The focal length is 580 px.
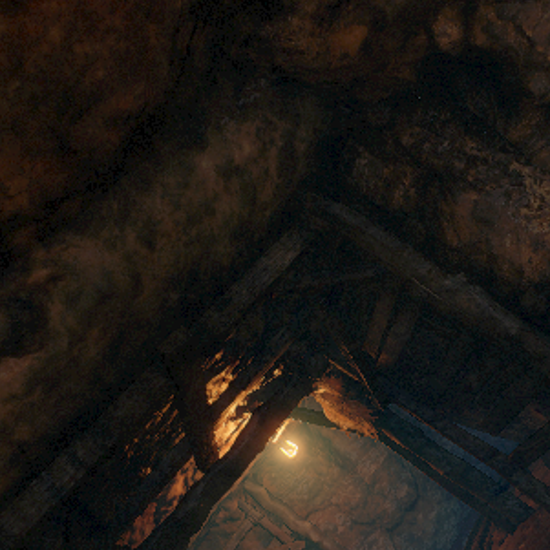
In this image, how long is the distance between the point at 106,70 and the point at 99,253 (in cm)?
137

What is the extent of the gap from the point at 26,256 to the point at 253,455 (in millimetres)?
4045

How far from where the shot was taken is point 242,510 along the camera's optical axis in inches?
477

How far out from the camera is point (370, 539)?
12540mm

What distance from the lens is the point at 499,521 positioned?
836 cm

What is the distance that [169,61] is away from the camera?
4.26m

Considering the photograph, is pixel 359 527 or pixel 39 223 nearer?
pixel 39 223

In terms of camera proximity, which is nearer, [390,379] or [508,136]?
[508,136]

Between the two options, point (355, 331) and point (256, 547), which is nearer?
point (355, 331)

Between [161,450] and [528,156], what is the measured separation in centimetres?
522

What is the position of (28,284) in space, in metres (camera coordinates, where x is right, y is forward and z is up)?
(-1.71, 4.39, -0.09)

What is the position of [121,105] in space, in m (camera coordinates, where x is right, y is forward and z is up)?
(-0.96, 4.09, 1.08)

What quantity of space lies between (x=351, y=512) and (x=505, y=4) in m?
10.9

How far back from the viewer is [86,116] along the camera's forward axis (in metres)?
3.87

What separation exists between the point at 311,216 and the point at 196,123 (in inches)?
55.3

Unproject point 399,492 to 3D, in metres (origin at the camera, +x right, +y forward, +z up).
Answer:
(2.93, 12.95, -5.10)

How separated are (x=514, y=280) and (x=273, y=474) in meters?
9.12

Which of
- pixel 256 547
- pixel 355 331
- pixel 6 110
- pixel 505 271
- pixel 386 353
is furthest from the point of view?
pixel 256 547

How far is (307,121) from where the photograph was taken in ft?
18.5

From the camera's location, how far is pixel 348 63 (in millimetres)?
4989

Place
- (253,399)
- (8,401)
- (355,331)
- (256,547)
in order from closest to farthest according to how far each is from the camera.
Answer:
(8,401)
(355,331)
(253,399)
(256,547)

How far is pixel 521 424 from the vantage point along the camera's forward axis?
765 cm

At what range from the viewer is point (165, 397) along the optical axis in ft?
16.9
